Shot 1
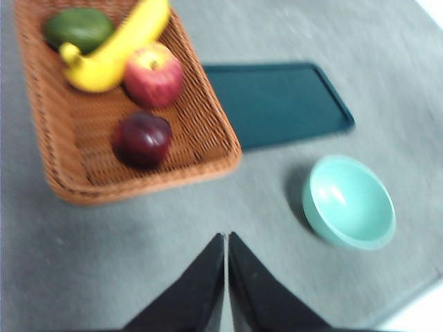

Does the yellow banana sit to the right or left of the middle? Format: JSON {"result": "left"}
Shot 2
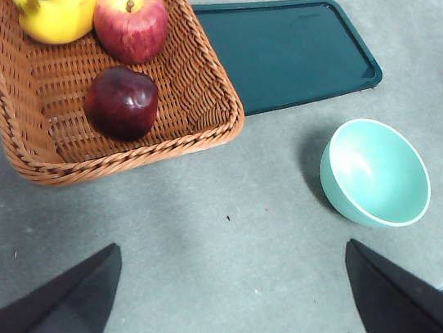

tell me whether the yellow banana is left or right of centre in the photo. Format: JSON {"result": "left"}
